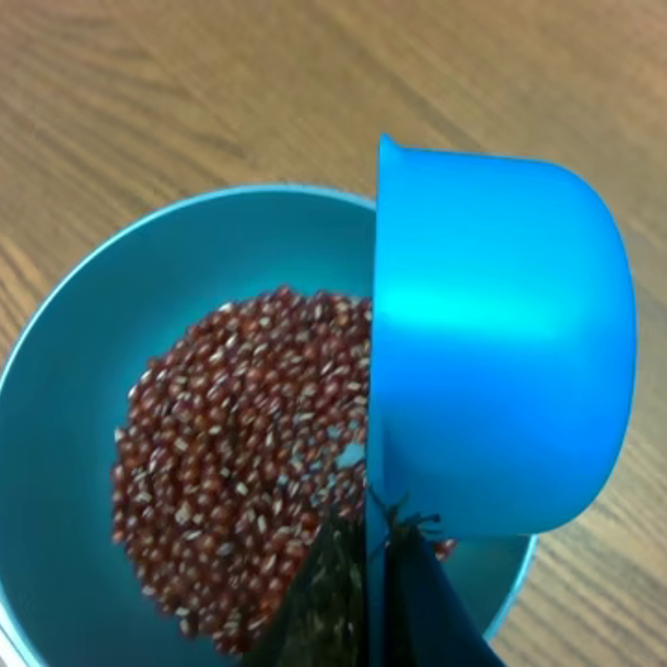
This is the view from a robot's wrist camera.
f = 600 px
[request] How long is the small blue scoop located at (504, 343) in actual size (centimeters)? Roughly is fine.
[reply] About 7 centimeters, I think.
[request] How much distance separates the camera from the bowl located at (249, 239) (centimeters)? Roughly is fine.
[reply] I'd estimate 22 centimeters.
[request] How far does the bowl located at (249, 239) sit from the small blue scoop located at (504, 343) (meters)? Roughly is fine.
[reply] The distance is about 0.15 meters.
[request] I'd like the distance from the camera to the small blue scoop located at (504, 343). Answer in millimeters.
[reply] Roughly 97 millimeters from the viewpoint.
